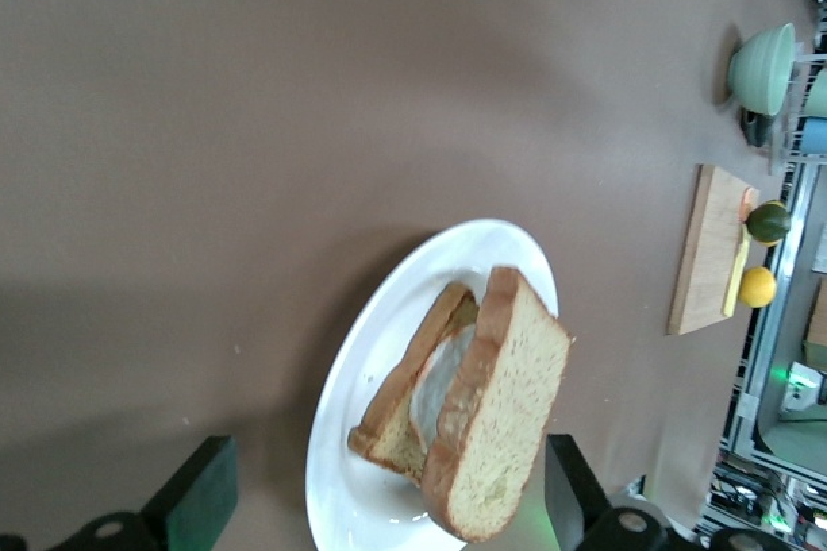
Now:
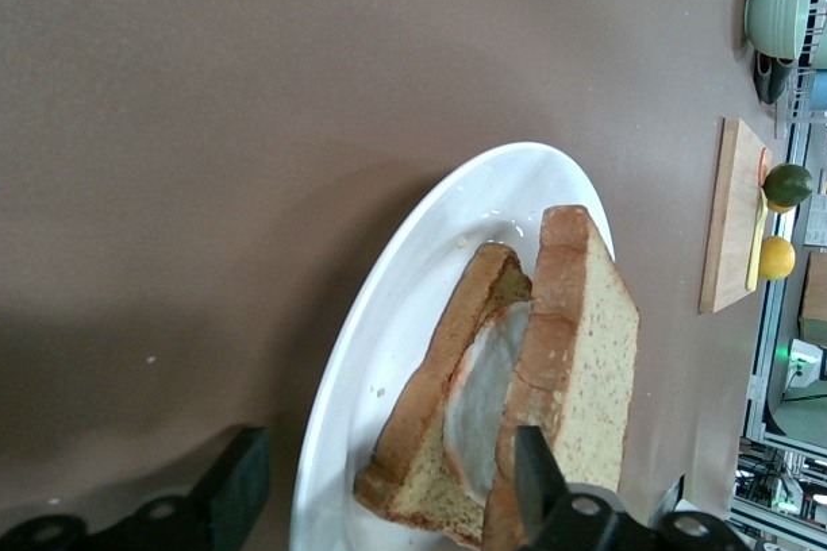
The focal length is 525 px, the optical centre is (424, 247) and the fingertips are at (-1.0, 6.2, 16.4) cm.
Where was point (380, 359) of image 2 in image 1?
[372, 358]
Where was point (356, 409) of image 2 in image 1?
[352, 388]
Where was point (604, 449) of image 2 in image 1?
[520, 431]
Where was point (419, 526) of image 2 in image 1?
[388, 467]
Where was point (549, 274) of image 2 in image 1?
[488, 311]
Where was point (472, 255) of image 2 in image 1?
[441, 290]
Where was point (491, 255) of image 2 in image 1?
[454, 292]
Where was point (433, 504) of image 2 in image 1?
[399, 455]
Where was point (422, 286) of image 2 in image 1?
[403, 311]
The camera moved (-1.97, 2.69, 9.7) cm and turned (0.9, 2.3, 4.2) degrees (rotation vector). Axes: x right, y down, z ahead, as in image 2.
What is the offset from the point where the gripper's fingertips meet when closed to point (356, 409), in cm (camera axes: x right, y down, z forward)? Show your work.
In image 1: (352, 388)
Lens distortion: small, but the shift is too small to rely on once the turn is undone
Depth ≈ 16.6 cm
Right of the camera = (x - centre x) · depth / focal length = (356 - 424) · 16.6 / 525 = -2.2 cm
Down from the camera = (y - centre y) · depth / focal length = (409 - 247) · 16.6 / 525 = 5.1 cm
Offset = (right, down, depth) - fingertips = (-2.2, 5.1, 16.6) - (-1.0, 6.2, 16.4) = (-1.2, -1.1, 0.2) cm
Between the fingers? maybe
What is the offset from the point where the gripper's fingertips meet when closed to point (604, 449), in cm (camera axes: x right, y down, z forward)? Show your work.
In image 1: (520, 431)
Lens distortion: small
Without the rotation = (520, 431) rotated by (-0.9, -2.3, -4.2) degrees = (512, 432)
Parallax in x = 512 - 604 = -92 px
Pixels from centre = 512 - 424 = 88 px
Depth = (focal length · move right - pixels from centre · move ahead) / parallax = (525 · (-1.97) - 88 · 9.7) / (-92) = (-1034.25 - 853.6) / (-92) = -1887.85 / (-92) = 20.5 cm
Right of the camera = (x - centre x) · depth / focal length = (604 - 424) · 20.5 / 525 = 7.0 cm
Down from the camera = (y - centre y) · depth / focal length = (449 - 247) · 20.5 / 525 = 7.9 cm
Offset = (right, down, depth) - fingertips = (7.0, 7.9, 20.5) - (-1.0, 6.2, 16.4) = (8.0, 1.7, 4.1) cm
Between the fingers? no
